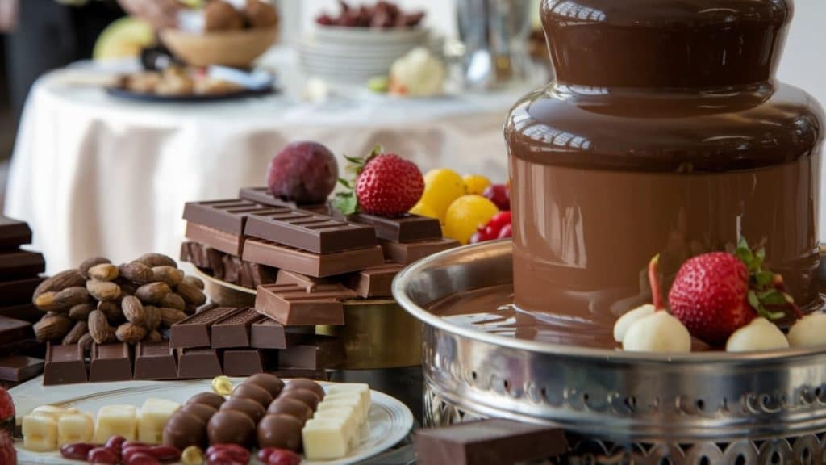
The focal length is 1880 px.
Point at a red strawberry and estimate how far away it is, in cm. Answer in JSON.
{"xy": [726, 294], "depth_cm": 85.9}
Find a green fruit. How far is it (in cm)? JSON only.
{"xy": [124, 39], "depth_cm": 329.1}
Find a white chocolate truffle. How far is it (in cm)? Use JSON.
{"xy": [657, 334], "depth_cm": 85.1}
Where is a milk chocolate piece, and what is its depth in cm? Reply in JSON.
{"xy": [311, 259], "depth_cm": 106.3}
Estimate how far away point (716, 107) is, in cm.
90.2
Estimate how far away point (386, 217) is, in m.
1.139
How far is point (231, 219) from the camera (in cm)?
113.1
